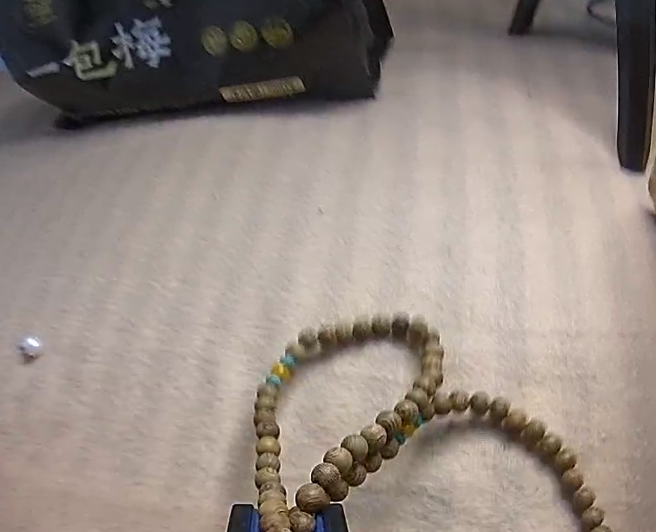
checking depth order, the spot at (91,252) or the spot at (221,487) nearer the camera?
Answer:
The spot at (221,487).
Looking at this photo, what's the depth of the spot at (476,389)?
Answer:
~16.0 cm.
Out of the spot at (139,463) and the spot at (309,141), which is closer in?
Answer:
The spot at (139,463).
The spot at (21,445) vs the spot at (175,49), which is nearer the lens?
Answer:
The spot at (21,445).
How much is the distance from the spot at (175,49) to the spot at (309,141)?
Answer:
~9.8 cm.
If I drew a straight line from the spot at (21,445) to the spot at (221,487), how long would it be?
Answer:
~9.5 cm.
